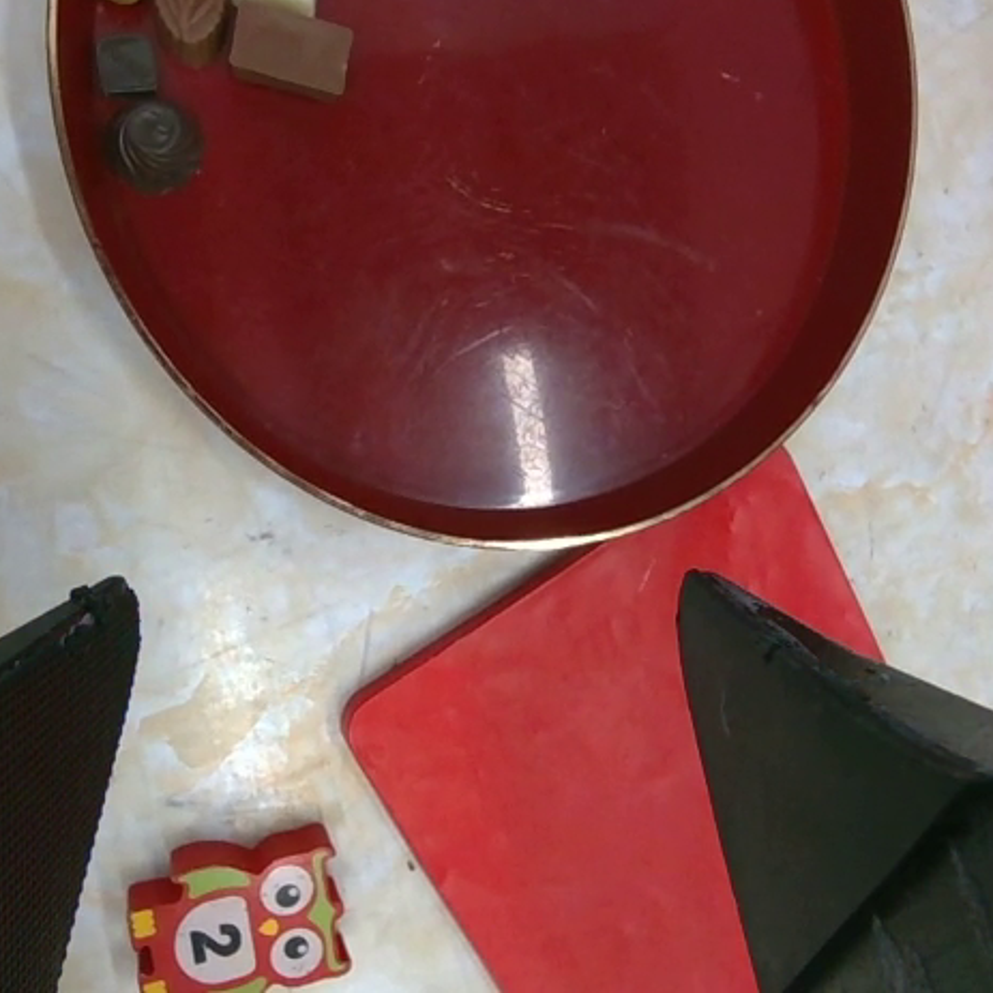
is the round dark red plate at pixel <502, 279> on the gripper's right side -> yep
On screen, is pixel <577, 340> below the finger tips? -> nope
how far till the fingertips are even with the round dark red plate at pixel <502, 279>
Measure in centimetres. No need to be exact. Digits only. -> 18
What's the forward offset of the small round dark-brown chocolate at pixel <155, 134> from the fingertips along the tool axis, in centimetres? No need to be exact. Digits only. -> 18
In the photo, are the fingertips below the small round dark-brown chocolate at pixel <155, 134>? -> yep
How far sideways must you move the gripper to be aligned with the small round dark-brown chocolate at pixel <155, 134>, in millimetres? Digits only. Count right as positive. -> -76
